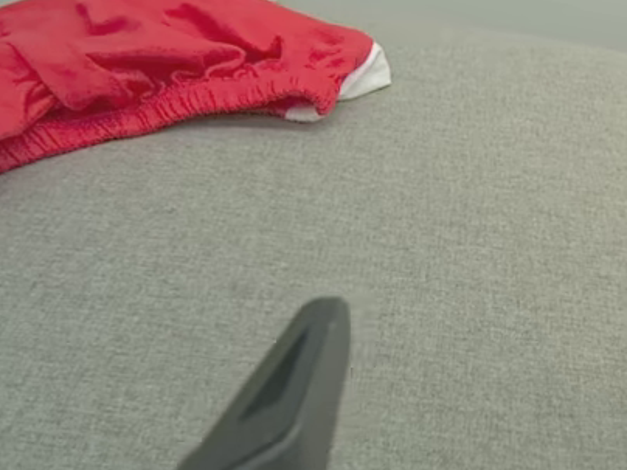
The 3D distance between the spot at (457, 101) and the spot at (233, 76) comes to 4in.
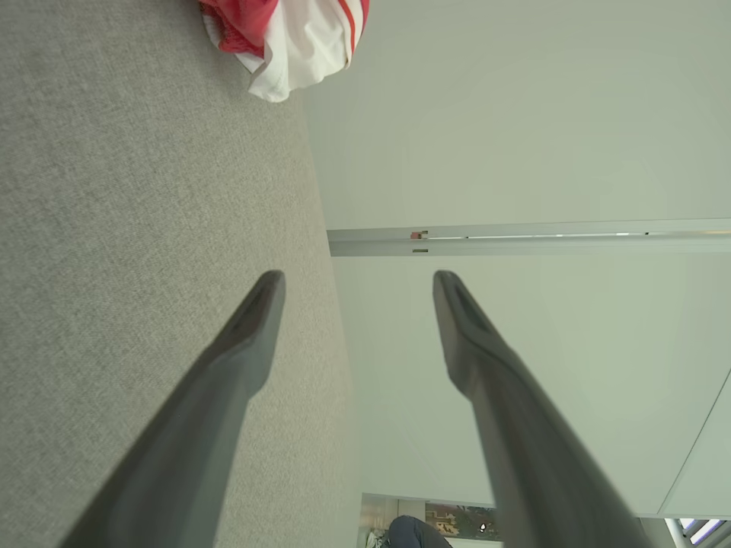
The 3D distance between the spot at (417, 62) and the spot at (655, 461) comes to 49in.
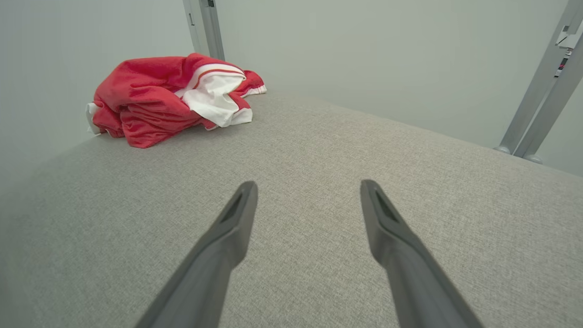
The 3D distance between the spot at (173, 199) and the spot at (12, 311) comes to 7in.
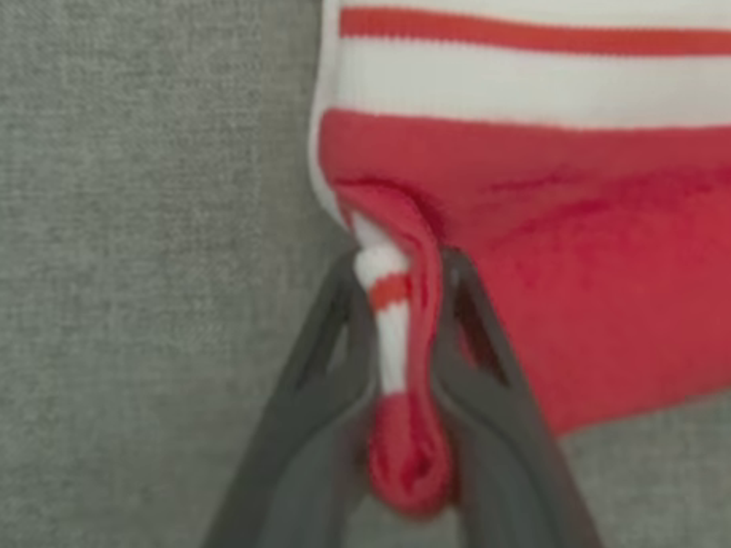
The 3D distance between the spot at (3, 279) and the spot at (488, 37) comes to 3in.
